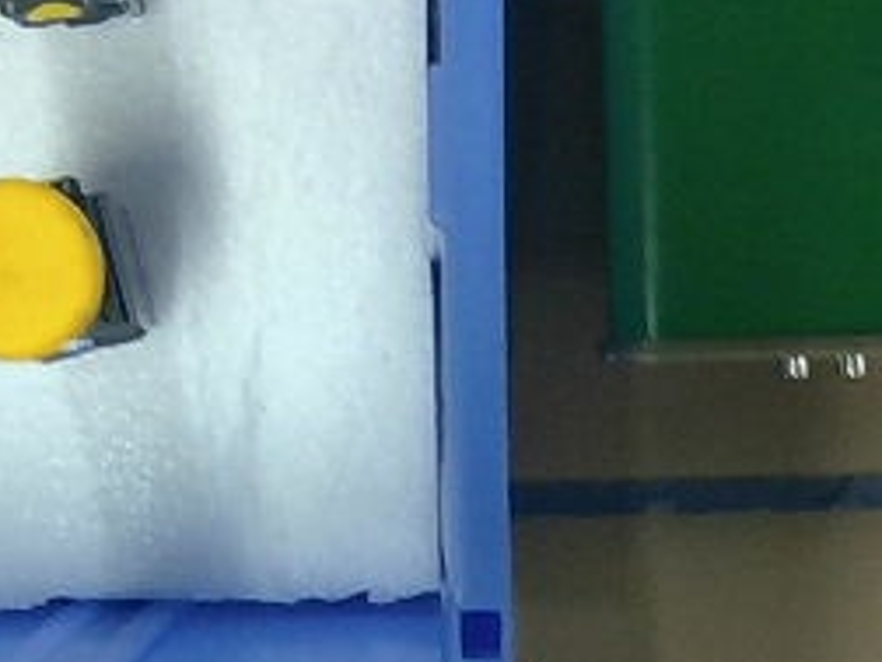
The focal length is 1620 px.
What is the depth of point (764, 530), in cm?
46.1
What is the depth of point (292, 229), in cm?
42.2
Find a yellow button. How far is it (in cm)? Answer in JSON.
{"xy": [15, 264], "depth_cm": 34.8}
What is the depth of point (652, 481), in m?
0.460
